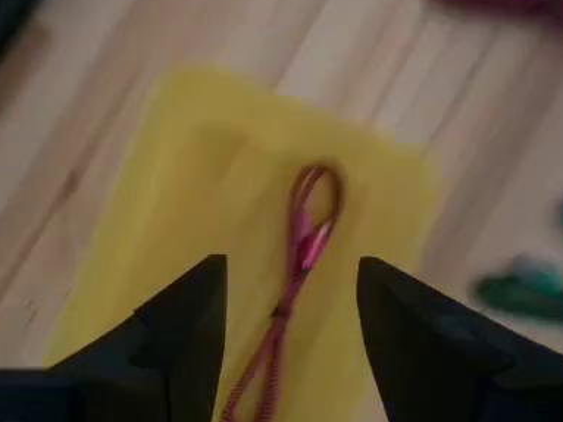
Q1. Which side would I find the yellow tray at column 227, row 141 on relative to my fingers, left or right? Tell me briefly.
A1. Looks like left.

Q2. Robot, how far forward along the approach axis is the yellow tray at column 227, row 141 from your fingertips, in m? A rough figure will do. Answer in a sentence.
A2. That'd be 0.17 metres.

